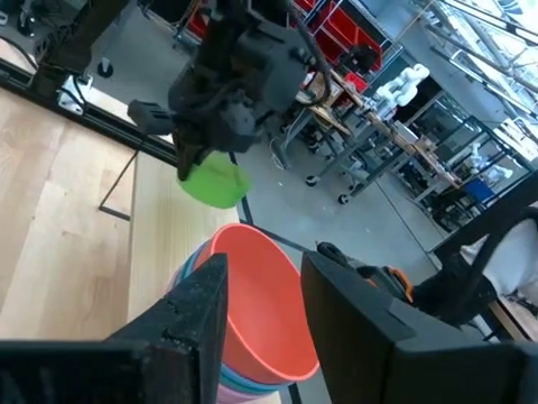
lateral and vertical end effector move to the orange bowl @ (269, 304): right 33 mm, then down 164 mm
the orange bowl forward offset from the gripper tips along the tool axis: 210 mm
